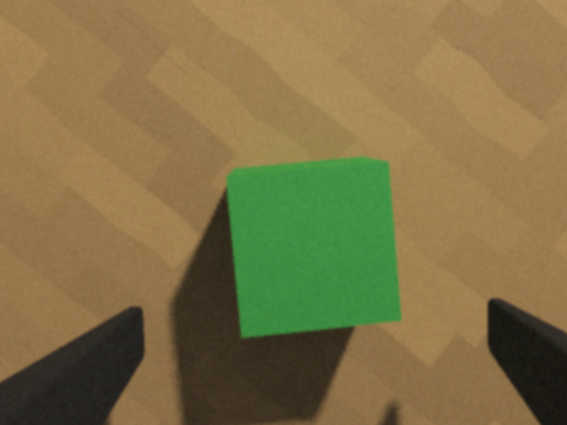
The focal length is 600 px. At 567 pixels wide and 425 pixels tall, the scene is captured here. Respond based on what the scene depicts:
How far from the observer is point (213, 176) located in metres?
0.179

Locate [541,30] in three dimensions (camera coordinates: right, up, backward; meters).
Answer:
(0.077, 0.055, -0.176)

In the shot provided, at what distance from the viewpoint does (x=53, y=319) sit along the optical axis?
0.183 metres

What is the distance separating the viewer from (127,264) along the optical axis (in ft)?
0.596

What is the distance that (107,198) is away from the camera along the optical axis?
179mm

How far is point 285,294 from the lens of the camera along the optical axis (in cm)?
14.4

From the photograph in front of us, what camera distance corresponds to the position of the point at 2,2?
0.171 metres

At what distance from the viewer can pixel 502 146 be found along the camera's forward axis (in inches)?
7.09

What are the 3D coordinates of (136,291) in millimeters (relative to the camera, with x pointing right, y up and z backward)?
(-44, -23, -183)

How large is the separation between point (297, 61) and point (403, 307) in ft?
0.266

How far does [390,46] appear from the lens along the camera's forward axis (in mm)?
175

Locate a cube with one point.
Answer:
[313,245]
